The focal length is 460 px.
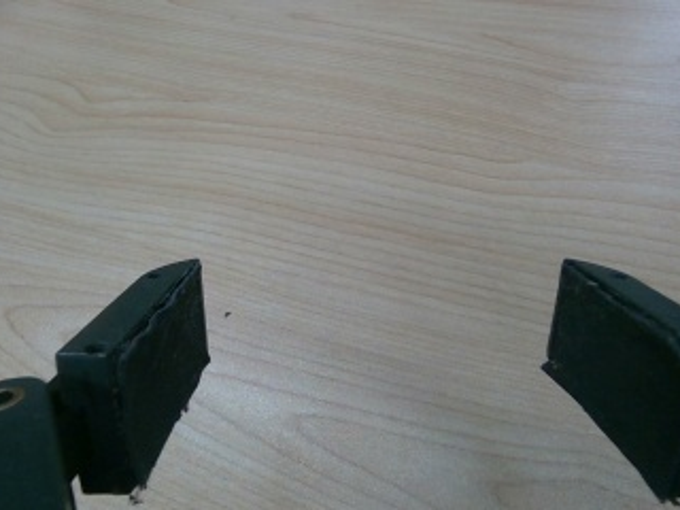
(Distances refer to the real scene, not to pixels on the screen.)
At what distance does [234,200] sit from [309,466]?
0.109 m

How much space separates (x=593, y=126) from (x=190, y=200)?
178mm

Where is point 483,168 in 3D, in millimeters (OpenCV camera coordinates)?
(59, -36, 192)

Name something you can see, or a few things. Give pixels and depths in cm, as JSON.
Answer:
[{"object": "bare wooden table", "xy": [398, 139], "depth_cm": 20.7}]

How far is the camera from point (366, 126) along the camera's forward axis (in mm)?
214

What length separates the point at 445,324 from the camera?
0.152m

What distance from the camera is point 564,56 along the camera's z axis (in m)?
0.234

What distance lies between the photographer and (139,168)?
8.22 inches

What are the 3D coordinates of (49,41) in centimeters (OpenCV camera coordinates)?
(-18.1, -13.3, 28.5)

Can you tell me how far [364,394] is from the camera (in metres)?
0.141

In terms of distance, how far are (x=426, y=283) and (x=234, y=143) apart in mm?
113

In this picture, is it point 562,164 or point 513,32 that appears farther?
point 513,32

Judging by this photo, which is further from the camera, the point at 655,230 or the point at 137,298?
the point at 655,230

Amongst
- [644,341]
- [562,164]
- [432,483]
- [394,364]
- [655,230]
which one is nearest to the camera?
[644,341]

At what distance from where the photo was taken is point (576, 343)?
0.295 ft

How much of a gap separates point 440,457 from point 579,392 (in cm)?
5.2

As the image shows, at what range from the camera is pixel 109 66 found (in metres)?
0.261

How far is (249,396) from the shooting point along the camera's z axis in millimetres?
143
